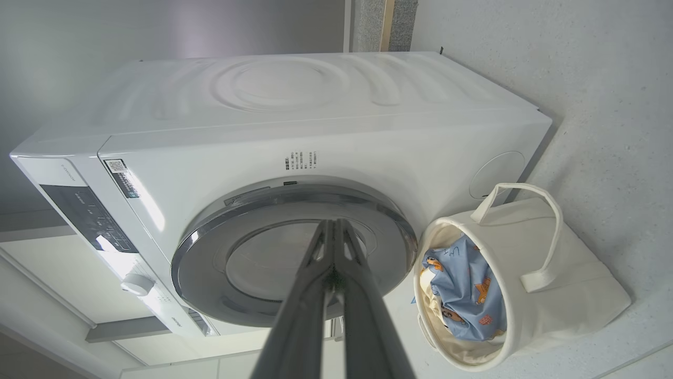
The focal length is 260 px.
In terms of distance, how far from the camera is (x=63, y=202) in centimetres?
42.3

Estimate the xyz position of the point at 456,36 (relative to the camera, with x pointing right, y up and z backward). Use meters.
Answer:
(0.348, 0.433, -0.729)

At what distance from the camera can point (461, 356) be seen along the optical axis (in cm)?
51.3

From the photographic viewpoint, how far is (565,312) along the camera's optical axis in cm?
35.3

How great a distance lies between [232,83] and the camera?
54.1 cm

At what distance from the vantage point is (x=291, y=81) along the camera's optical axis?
1.832 feet

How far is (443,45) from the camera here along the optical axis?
0.791m

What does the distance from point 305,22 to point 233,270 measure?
42.19 inches

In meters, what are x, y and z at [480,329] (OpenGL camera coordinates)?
(0.246, -0.236, -0.429)

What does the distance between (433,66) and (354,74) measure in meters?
0.241

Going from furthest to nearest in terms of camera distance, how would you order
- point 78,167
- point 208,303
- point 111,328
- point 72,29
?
point 111,328
point 72,29
point 208,303
point 78,167

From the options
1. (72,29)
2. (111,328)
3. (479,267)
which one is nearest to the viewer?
(479,267)

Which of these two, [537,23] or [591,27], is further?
[537,23]

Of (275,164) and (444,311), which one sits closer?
(275,164)

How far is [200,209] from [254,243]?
0.127 meters

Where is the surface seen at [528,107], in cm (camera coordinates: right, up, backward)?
(37.4, 15.6, -49.0)

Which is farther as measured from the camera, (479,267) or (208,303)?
(208,303)

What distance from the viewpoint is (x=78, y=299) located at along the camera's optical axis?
4.844 feet

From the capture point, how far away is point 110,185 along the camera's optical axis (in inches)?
15.59

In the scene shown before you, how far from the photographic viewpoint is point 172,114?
42.8cm

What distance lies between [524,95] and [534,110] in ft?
0.230

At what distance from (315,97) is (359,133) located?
152mm

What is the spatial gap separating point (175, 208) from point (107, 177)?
4.09 inches
